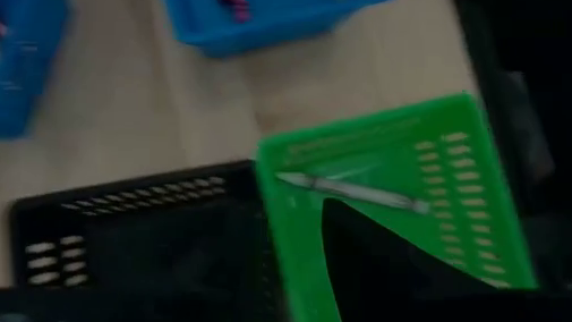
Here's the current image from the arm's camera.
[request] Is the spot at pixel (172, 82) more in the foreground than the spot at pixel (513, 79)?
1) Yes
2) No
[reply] 1) Yes
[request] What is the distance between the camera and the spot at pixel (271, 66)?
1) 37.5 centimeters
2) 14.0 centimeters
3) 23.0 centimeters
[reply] 3) 23.0 centimeters
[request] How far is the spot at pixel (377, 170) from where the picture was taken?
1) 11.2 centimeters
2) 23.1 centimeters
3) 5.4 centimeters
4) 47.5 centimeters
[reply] 2) 23.1 centimeters
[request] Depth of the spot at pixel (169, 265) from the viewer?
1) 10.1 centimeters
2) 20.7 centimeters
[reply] 2) 20.7 centimeters
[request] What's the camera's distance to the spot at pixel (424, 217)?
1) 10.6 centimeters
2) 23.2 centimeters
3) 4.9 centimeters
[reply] 2) 23.2 centimeters
